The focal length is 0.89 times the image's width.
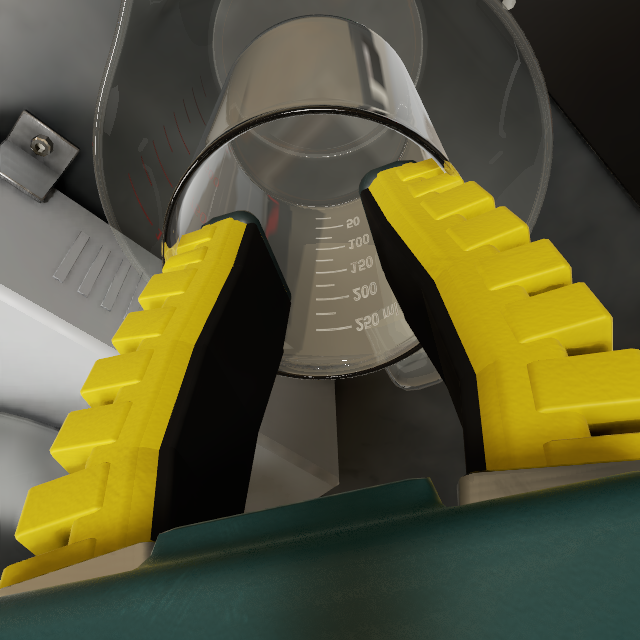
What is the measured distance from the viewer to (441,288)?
0.09 m

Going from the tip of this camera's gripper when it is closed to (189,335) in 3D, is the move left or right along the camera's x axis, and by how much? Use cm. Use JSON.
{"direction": "left", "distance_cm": 2.5}

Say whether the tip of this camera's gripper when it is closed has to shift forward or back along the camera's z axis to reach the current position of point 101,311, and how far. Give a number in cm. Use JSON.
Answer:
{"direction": "forward", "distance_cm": 12.7}

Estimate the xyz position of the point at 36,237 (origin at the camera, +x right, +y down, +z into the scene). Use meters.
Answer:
(-0.131, -0.038, 0.265)

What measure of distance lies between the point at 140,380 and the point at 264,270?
4.6 centimetres

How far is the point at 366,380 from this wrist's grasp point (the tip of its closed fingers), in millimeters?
268

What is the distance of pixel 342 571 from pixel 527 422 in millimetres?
30

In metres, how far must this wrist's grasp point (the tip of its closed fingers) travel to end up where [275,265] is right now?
0.01

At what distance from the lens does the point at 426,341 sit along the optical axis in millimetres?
113

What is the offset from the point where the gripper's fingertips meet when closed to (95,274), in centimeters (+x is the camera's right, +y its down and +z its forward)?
(-10.9, -0.5, 13.7)

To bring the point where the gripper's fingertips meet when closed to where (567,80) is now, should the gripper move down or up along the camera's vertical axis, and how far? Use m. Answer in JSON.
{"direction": "up", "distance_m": 0.097}

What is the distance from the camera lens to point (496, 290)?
0.281ft

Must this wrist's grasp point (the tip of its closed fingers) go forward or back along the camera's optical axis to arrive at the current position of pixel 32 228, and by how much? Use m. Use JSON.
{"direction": "forward", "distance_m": 0.127}

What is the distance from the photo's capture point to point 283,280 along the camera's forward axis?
147 millimetres

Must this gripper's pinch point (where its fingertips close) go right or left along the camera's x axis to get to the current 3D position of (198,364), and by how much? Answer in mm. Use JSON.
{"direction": "left", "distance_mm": 22}

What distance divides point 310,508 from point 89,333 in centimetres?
21.8

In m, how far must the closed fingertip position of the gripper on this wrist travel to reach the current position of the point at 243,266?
0.03

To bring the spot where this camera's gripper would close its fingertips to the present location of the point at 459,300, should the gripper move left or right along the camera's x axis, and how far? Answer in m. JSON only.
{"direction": "right", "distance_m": 0.020}

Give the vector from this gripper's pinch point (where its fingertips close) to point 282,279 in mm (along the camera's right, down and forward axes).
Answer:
(-10, 6, 7)

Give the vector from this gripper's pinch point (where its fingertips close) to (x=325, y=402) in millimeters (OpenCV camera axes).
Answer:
(2, 68, 216)
